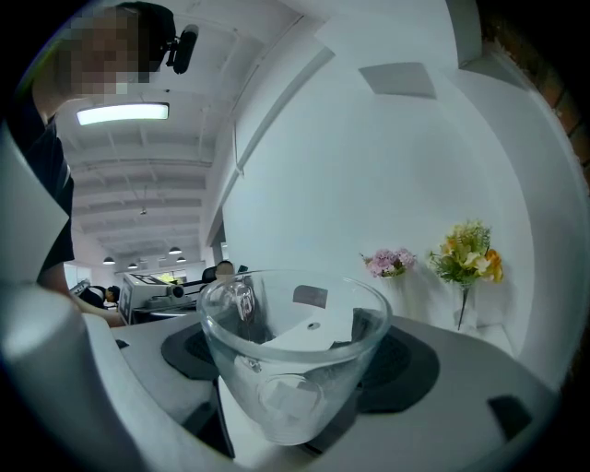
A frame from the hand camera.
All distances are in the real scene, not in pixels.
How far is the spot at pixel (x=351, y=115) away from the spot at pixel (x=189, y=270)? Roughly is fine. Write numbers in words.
Six hundred forty-one centimetres.
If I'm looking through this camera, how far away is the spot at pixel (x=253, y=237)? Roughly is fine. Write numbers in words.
One hundred eighteen centimetres.
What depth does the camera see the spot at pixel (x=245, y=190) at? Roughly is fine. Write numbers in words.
One hundred twenty-seven centimetres.
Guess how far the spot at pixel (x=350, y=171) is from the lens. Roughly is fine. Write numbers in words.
Forty-nine centimetres.
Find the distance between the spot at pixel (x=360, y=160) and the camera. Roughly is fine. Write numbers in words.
Forty-five centimetres.
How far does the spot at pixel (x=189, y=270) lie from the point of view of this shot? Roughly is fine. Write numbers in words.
Four hundred sixty-nine centimetres.
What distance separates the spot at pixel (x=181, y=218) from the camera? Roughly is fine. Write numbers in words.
Four hundred six centimetres.
